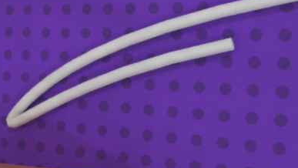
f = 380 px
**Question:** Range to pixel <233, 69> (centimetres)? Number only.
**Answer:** 18.7

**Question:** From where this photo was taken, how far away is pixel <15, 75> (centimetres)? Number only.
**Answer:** 23.8

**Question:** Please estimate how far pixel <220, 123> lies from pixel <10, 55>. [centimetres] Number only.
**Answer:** 13.6

